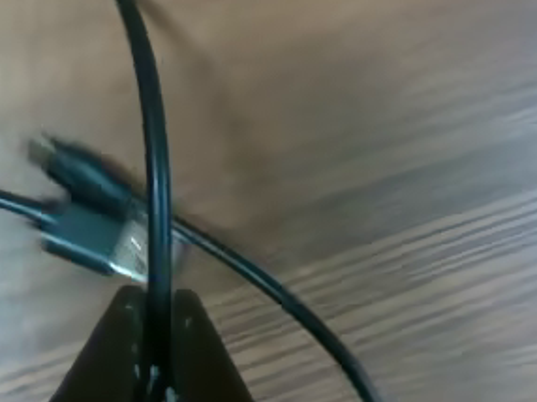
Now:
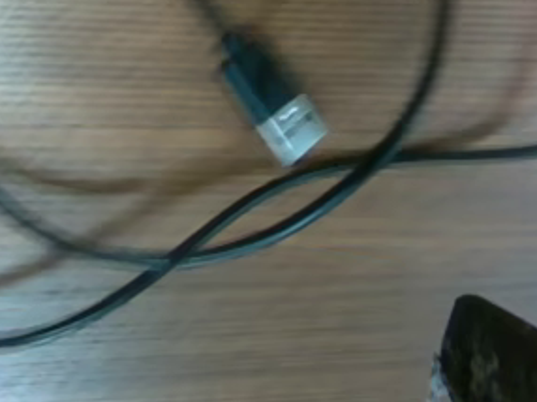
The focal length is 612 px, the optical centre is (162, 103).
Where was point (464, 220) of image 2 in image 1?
out of view
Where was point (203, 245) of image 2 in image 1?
out of view
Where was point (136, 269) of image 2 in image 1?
out of view
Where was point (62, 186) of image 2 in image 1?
out of view
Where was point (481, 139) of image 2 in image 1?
out of view
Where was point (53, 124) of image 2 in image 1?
out of view
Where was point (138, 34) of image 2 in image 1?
out of view
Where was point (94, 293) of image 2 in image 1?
out of view
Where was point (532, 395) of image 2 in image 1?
on the gripper
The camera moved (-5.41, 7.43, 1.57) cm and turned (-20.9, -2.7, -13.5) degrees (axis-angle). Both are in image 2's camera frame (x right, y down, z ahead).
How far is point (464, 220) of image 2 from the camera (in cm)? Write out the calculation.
In image 1: out of view, so can't triangulate
Depth ~ 16.5 cm
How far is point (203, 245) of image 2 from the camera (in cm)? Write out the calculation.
In image 1: out of view, so can't triangulate
Depth ~ 16.1 cm
